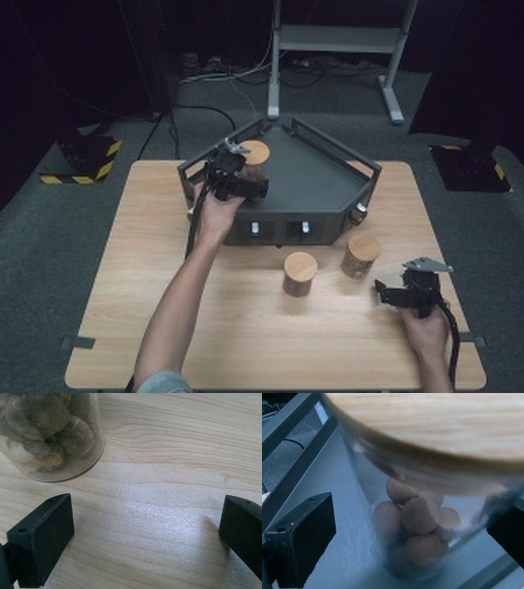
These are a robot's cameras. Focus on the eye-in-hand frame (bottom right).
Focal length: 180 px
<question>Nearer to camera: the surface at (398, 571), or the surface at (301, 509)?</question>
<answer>surface at (301, 509)</answer>
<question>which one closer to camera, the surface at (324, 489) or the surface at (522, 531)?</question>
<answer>surface at (522, 531)</answer>
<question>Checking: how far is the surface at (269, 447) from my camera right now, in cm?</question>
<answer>14.2</answer>
